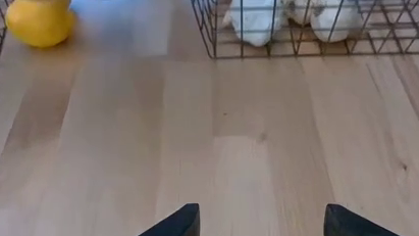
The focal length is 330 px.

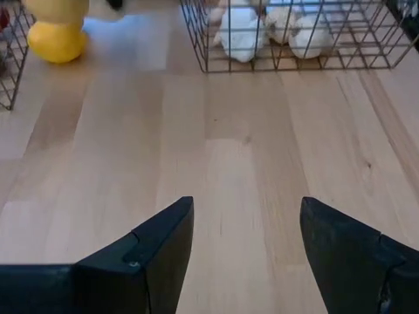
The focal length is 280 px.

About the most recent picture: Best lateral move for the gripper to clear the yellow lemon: right.
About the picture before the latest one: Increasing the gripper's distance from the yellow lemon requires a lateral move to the right.
